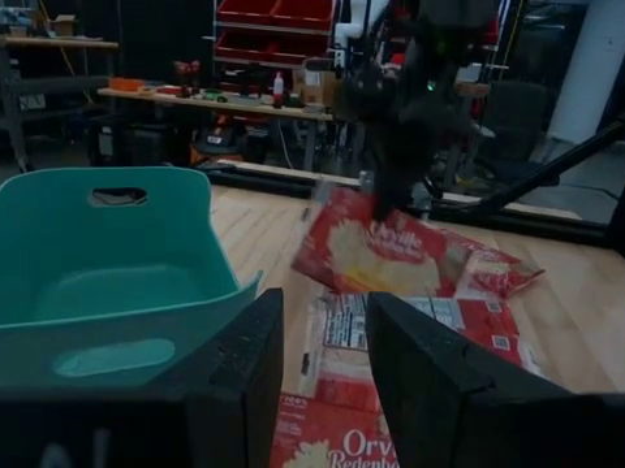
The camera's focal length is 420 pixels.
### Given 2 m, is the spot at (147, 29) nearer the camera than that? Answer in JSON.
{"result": false}

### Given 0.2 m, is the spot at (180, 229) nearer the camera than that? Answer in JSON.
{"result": false}

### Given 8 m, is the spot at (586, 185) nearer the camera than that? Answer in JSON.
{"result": true}

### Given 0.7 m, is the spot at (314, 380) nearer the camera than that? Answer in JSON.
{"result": true}

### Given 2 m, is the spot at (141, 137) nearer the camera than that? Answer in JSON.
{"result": false}

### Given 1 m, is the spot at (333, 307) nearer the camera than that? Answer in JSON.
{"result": true}

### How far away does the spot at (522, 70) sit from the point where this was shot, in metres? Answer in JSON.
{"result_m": 3.97}

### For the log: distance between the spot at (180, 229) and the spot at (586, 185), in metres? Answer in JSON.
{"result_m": 4.21}

